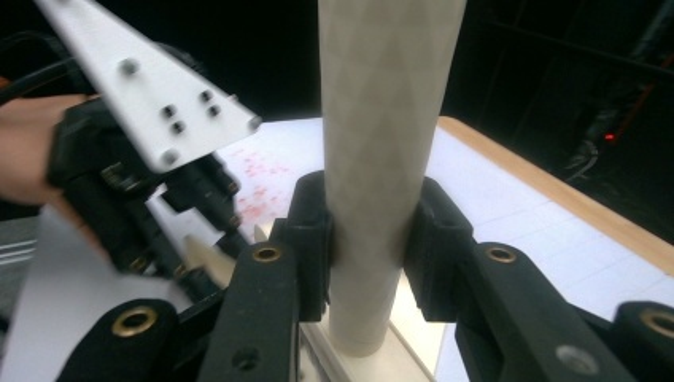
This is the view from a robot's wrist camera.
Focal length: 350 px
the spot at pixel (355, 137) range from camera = 7.0 cm
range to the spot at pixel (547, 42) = 111.1 cm
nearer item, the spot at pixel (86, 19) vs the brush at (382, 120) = the brush at (382, 120)
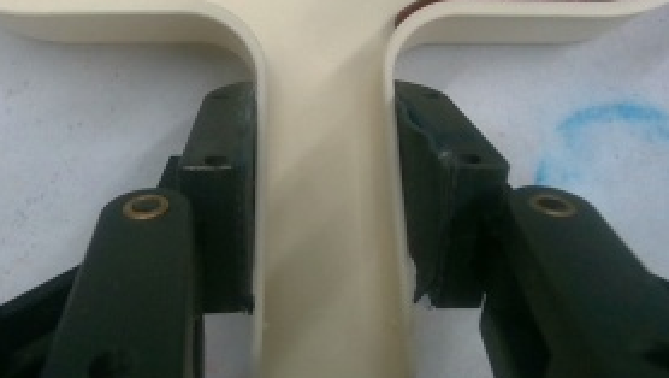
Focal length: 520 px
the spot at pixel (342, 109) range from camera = 10.8 cm
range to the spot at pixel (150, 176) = 10.9 cm
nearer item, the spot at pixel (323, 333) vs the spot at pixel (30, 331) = the spot at pixel (30, 331)
